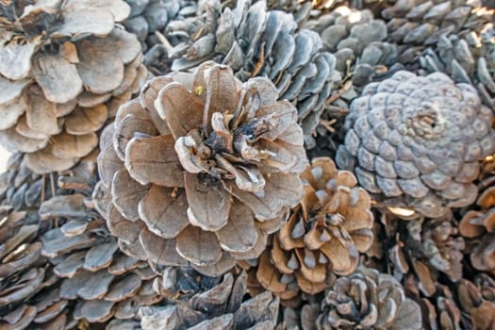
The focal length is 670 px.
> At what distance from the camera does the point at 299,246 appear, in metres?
0.291 m
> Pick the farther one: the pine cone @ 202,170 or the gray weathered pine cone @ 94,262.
the gray weathered pine cone
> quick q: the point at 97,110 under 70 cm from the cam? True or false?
true
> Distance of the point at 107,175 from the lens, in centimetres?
25.2 cm
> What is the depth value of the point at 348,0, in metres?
0.348 m
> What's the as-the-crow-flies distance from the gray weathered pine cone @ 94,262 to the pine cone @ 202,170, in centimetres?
8.3 cm
